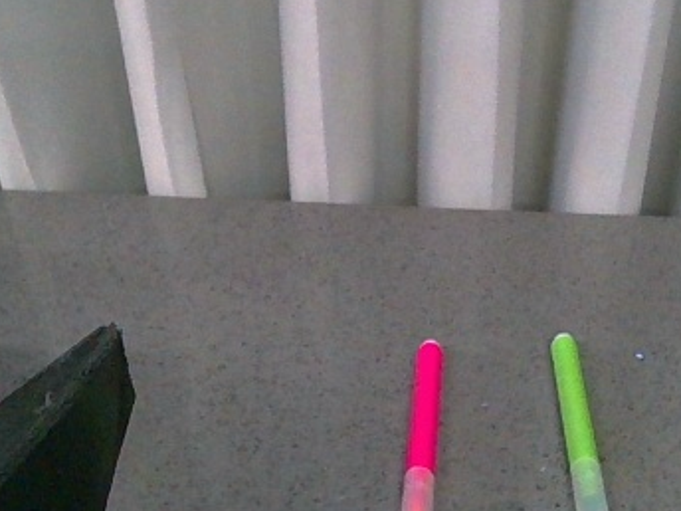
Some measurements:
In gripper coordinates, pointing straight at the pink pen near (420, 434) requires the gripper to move down.
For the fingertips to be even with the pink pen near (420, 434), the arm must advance 220 millimetres.
